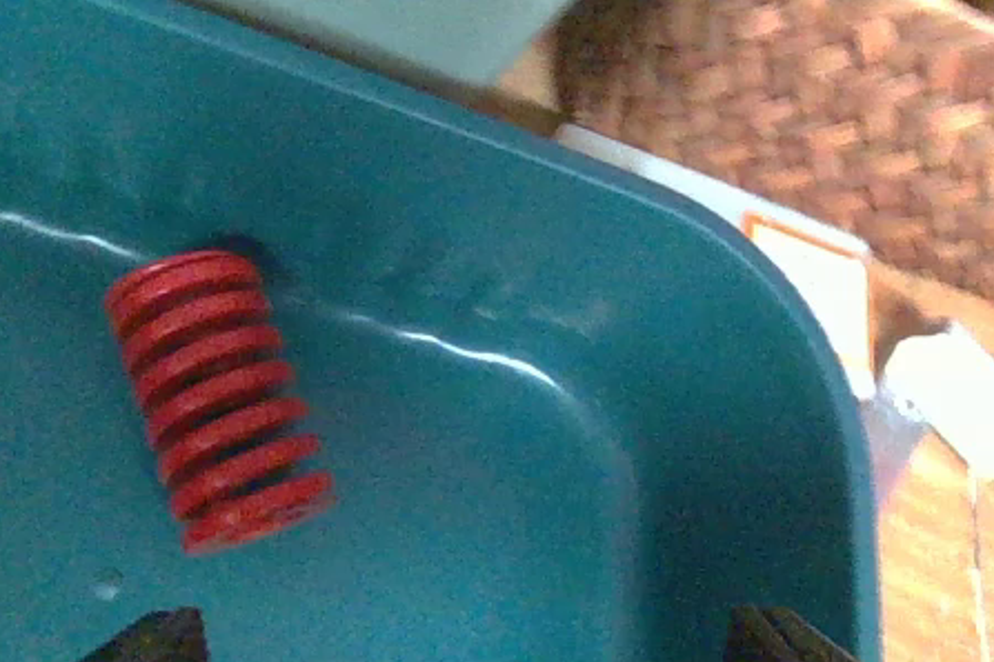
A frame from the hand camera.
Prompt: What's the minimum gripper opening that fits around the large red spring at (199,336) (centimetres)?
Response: 2.8 centimetres

